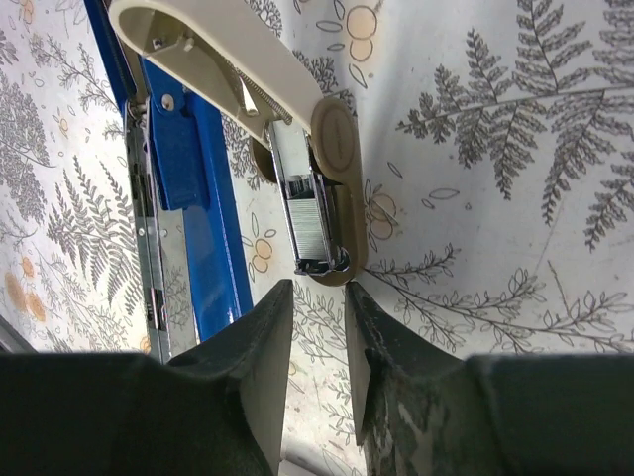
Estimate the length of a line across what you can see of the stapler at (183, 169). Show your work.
Physical span ≈ 3.9 cm
Endpoints: (131, 180), (227, 161)
Apparent span = sqrt((227 - 131)^2 + (180 - 161)^2) = 98 px
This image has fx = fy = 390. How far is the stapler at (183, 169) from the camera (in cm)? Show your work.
Distance = focal length * physical span / apparent span = 390 * 3.9 / 98 = 15.5 cm
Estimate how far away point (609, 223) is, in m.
0.102
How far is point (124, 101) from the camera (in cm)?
15.3
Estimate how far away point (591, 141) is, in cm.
9.9
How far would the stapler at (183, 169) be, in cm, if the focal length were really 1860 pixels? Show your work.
Distance = focal length * physical span / apparent span = 1860 * 3.9 / 98 = 74.0 cm
